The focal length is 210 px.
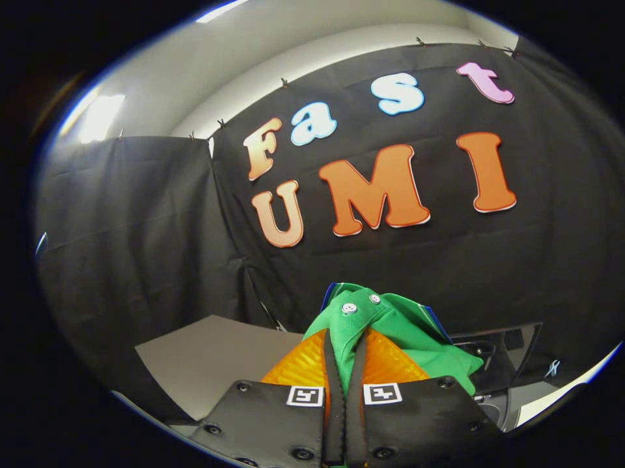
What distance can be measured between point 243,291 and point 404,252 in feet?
3.134

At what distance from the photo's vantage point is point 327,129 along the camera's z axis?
2.690ft

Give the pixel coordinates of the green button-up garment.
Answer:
[407,328]

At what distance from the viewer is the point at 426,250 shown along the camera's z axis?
641 mm

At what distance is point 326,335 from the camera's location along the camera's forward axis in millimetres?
118

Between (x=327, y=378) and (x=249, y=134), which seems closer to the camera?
(x=327, y=378)

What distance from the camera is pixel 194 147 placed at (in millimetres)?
1211

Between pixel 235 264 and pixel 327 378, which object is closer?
pixel 327 378

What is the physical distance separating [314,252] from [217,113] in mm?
1577

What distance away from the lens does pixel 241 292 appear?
46.85 inches

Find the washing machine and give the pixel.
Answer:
(511,364)

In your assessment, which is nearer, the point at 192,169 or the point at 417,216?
the point at 417,216

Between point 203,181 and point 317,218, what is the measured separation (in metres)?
0.856

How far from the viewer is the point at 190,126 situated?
161.5cm

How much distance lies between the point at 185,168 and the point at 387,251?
51.09 inches

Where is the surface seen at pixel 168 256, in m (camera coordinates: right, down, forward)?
(-0.767, 0.121, 0.932)

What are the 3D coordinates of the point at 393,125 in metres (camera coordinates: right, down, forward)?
(0.280, -0.466, 0.652)

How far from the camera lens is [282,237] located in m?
1.059

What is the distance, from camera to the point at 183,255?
3.291 feet
